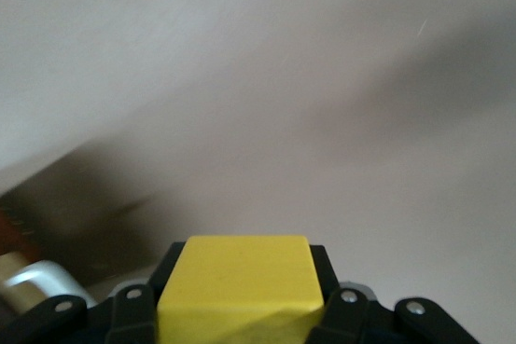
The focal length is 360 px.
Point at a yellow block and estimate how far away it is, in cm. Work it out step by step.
Pixel: (242, 295)
Opposite edges: (161, 295), (321, 295)
Span in the image = 321 - 161 = 160 px
Real span: about 4.8 cm
Depth = focal length * real span / span in the image = 360 * 4.8 / 160 = 10.8 cm
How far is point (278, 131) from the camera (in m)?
0.385
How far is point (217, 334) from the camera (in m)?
0.104
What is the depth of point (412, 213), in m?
0.408
